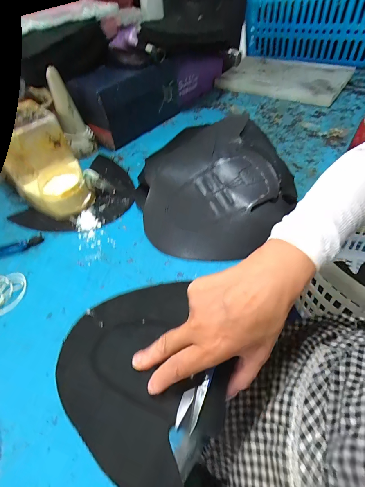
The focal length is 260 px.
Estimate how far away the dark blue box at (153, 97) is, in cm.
56.4
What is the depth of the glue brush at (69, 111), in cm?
46.9
